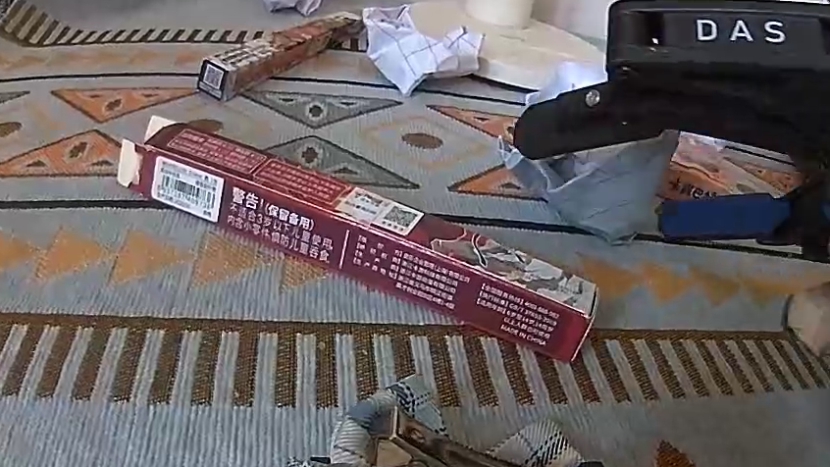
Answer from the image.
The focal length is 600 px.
width check, the long dark-red box vs 7 cm: is it wider
(yes/no)
No.

